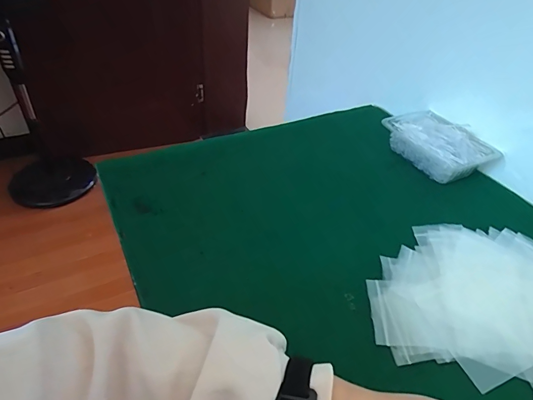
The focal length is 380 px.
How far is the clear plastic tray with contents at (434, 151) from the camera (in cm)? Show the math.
Edge pixels: (382, 120), (501, 156)
Real size ~ 22.8 cm
Apparent size = sqrt((501 - 382)**2 + (156 - 120)**2) = 124 px
Distance = focal length * real size / apparent size = 380 * 22.8 / 124 = 69.9 cm
